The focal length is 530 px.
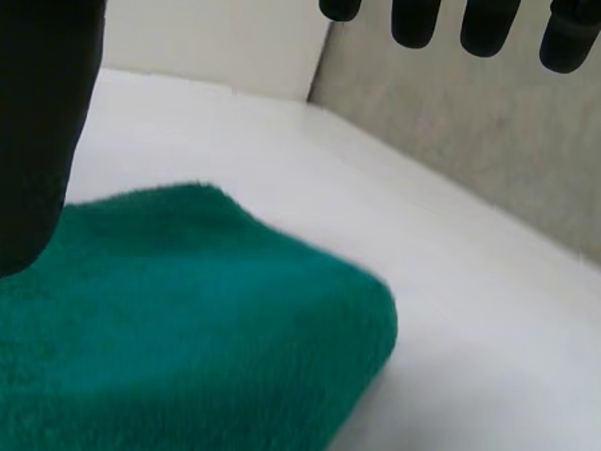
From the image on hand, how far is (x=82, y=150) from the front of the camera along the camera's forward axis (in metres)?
0.439

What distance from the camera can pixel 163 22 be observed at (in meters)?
0.722

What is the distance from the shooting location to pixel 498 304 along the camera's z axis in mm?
407

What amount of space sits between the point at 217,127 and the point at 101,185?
0.234m

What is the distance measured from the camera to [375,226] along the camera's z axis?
476 millimetres

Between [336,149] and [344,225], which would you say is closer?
[344,225]

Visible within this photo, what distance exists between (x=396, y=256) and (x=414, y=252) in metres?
0.028

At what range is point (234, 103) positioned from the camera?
0.740 metres

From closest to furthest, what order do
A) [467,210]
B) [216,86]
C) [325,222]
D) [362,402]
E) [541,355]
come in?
1. [362,402]
2. [541,355]
3. [325,222]
4. [467,210]
5. [216,86]

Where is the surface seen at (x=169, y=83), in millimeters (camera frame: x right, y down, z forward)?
(-179, -193, 727)

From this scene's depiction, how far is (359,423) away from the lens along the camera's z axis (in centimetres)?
24.6

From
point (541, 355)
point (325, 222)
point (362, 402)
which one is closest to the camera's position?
point (362, 402)

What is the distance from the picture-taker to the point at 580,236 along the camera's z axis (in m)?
0.598

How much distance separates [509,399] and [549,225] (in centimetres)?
38.7

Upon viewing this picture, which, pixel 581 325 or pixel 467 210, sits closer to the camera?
pixel 581 325

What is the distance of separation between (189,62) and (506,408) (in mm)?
652

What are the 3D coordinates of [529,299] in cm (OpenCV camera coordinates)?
(19.3, 6.2, 43.7)

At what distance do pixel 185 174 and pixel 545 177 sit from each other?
1.409 ft

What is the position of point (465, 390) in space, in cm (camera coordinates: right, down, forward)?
(9.3, 9.3, 29.3)

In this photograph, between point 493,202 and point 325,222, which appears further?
point 493,202

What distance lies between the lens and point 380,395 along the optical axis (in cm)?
26.9

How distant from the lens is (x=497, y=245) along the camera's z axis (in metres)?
0.538

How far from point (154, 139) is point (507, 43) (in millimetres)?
450
